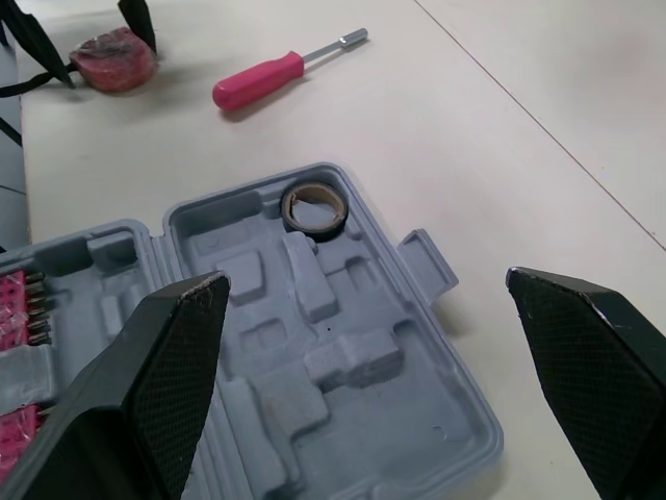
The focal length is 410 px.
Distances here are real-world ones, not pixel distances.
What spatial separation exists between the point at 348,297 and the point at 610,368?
175 mm

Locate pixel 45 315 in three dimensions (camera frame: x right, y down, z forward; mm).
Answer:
(-160, 36, 220)

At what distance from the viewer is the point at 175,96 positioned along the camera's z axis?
0.333m

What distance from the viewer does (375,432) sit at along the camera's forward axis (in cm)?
20.1

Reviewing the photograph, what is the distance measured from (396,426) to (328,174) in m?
0.162

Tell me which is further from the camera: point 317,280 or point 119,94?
point 119,94

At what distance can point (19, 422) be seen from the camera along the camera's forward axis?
18.3cm

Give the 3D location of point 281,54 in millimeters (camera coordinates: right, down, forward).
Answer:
(-50, -179, 371)

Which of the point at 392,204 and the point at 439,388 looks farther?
the point at 392,204

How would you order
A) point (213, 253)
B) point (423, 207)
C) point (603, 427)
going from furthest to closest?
1. point (423, 207)
2. point (213, 253)
3. point (603, 427)

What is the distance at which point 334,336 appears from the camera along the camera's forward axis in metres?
0.223

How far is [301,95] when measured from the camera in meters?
0.343

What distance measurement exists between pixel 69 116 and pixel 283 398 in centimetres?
27.9

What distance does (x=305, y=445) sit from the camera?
0.195 m

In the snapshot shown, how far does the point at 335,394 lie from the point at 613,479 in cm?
15.5

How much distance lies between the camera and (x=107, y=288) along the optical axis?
0.765ft

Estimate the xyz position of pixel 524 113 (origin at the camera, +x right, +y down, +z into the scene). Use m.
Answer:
(0.167, -0.121, 0.357)

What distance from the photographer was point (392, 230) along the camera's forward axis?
273 mm

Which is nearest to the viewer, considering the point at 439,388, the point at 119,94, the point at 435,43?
the point at 439,388

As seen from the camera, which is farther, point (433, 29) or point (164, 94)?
point (433, 29)

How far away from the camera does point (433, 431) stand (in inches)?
7.94

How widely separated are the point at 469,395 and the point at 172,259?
17.8cm

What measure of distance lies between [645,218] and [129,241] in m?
0.360
